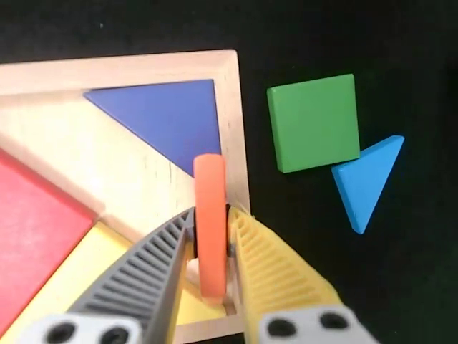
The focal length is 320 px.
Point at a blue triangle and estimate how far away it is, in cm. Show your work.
Location: (368, 180)
Endpoints: (336, 165), (384, 186)
Size in pixels = sqrt((384 - 336)**2 + (186 - 165)**2) = 52 px
True size ~ 2.5 cm
Depth = focal length * true size / size in pixels = 320 * 2.5 / 52 = 15.4 cm
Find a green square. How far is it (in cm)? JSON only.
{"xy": [313, 122], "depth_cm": 13.5}
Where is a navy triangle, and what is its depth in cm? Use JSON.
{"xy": [167, 114], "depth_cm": 13.2}
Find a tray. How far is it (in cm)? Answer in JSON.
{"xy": [144, 66], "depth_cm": 12.7}
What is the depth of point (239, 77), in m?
0.137
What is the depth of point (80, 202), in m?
0.134
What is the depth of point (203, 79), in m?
0.132
